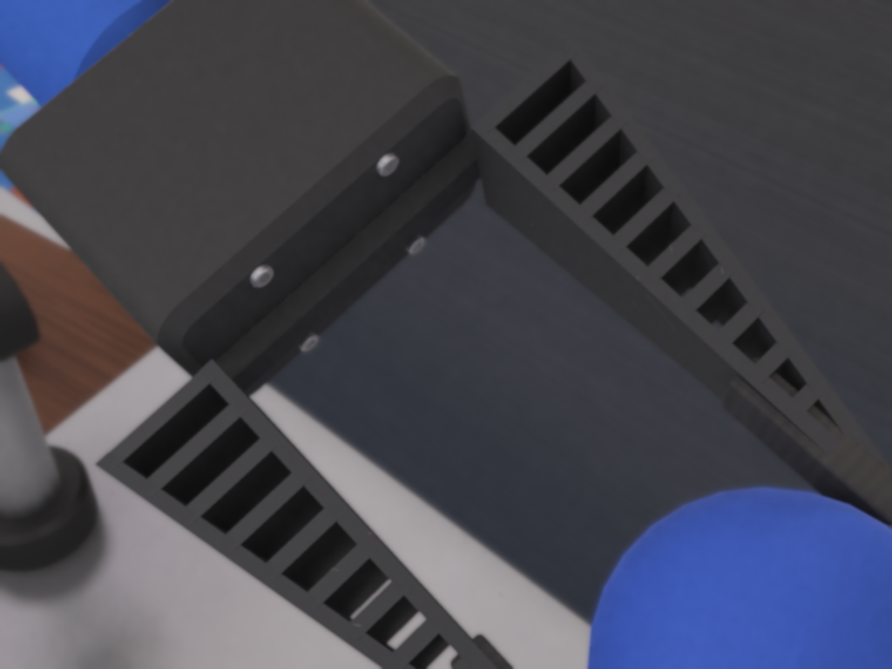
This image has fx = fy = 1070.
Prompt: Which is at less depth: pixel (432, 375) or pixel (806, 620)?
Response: Pixel (806, 620)

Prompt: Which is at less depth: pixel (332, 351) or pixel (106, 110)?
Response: Pixel (106, 110)

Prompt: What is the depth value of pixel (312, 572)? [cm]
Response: 21.1 centimetres

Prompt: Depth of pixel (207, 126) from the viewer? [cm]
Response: 21.9 centimetres

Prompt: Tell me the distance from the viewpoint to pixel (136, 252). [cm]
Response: 21.1 centimetres

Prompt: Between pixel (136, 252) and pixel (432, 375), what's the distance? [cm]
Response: 87.3 centimetres

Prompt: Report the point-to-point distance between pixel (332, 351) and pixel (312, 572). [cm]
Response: 99.5 centimetres

